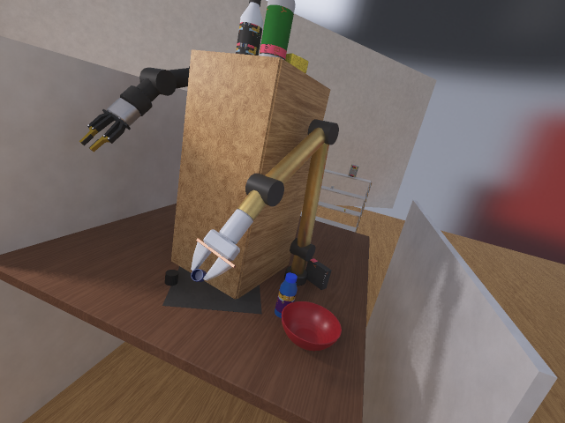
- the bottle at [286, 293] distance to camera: 712mm
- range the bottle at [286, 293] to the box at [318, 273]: 229mm
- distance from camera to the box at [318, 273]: 913mm
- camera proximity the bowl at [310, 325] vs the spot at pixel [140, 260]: the bowl at [310, 325]
